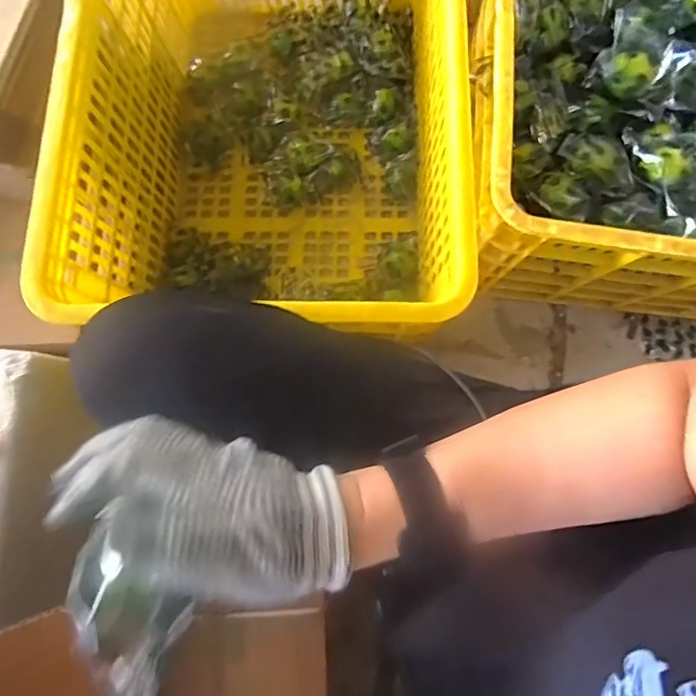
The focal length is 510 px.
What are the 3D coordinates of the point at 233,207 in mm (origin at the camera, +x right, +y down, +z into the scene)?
(-177, -221, 778)

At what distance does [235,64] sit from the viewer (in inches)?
29.79

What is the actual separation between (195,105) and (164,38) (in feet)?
0.34

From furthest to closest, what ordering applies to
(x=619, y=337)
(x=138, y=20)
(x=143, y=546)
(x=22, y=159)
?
(x=619, y=337) > (x=138, y=20) > (x=22, y=159) > (x=143, y=546)

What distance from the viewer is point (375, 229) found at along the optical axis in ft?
2.54

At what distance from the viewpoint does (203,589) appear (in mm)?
225

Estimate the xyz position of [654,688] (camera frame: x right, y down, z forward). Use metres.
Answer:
(0.109, 0.119, 0.194)

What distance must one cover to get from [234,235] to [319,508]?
23.82 inches

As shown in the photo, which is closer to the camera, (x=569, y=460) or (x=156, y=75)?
(x=569, y=460)

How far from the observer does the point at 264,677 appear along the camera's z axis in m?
0.58

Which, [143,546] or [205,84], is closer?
[143,546]

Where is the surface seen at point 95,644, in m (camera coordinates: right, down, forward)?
(-0.101, 0.116, 0.224)

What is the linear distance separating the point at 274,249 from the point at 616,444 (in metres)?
0.61

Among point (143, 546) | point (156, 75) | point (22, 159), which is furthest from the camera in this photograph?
point (156, 75)

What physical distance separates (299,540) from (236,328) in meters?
0.17

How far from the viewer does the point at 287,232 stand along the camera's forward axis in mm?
778

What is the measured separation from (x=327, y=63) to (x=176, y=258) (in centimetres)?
37.0

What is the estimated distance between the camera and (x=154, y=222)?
70.2 centimetres

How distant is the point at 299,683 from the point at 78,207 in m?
0.54

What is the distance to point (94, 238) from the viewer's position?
55.7cm

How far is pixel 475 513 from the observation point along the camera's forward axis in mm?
265

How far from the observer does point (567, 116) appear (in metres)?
0.53

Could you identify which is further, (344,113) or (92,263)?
(344,113)
